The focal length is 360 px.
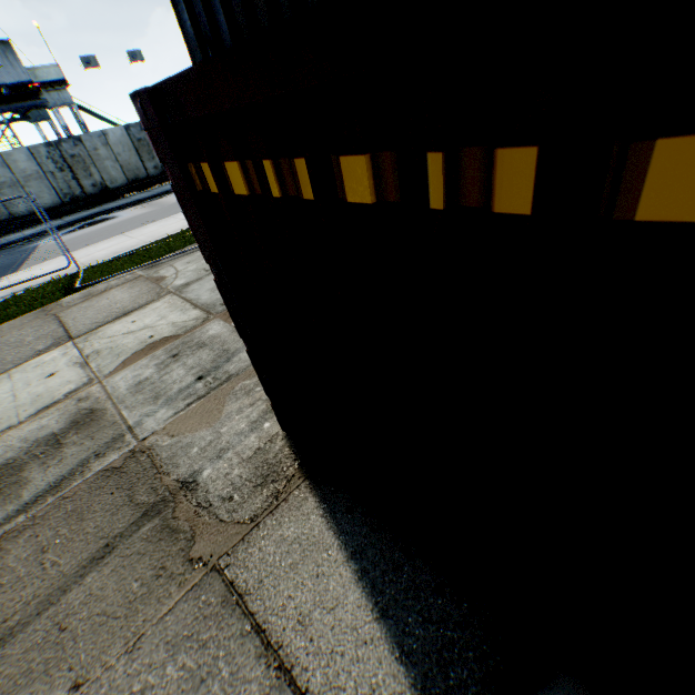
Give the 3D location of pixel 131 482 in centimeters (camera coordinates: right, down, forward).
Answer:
(-224, 140, 367)

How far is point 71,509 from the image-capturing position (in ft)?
11.6

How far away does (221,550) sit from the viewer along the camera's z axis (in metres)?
2.91

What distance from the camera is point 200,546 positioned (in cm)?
297

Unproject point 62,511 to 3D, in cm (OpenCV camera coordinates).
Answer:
(-285, 164, 355)

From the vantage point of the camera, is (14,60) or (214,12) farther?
(14,60)

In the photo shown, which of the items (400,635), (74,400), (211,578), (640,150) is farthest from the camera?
(74,400)

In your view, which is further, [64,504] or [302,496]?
[64,504]

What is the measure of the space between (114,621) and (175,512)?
836 millimetres

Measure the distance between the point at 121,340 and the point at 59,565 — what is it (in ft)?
13.5

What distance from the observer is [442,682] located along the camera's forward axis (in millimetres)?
2032

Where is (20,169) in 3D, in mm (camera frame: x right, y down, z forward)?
(-16865, -9155, 18447)

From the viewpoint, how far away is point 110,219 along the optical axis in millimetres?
17651

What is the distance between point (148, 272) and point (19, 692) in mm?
8463

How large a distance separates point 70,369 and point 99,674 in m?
4.86

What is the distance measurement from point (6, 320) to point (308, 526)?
9.63m

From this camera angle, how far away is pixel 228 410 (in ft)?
14.1

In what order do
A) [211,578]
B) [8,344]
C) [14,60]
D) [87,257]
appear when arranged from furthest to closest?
[14,60] > [87,257] > [8,344] > [211,578]

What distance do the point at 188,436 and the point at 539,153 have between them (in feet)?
13.8

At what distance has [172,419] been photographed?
14.3 feet

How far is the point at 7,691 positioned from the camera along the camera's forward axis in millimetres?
2412

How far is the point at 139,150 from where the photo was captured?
21634 mm

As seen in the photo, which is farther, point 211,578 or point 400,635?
point 211,578
